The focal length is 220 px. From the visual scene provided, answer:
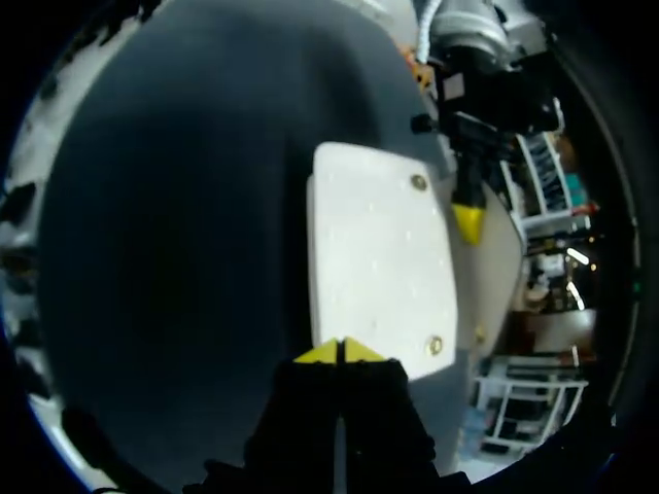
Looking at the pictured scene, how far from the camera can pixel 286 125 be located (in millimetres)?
204

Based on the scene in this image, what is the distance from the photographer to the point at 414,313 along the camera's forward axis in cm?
16.7

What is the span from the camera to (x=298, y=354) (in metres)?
0.183

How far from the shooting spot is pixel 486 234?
0.170 metres

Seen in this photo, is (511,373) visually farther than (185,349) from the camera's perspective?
Yes

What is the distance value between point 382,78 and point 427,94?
11.007 ft

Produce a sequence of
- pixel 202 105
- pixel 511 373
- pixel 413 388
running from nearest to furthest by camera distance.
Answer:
pixel 202 105 → pixel 413 388 → pixel 511 373

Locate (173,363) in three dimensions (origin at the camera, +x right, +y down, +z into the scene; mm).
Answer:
(-128, 82, 117)

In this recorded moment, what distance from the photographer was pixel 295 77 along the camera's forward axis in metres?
0.218

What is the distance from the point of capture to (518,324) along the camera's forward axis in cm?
307.4

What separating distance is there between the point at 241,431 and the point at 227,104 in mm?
316

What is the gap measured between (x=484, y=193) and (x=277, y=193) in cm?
19.3

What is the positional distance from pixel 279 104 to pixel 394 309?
245mm

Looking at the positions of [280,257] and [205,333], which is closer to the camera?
[205,333]

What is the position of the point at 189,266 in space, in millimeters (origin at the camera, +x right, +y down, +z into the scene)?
(-114, 7, 139)

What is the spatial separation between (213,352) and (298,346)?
7.6cm

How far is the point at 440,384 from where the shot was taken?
33.3 centimetres

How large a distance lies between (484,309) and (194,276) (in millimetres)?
253

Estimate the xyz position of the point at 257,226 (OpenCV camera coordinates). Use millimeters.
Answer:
(-70, -25, 177)

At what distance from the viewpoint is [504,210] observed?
0.149 metres

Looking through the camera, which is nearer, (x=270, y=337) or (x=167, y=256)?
(x=167, y=256)

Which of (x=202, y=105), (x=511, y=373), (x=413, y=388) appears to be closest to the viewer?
(x=202, y=105)

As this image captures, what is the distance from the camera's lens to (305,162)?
214 mm
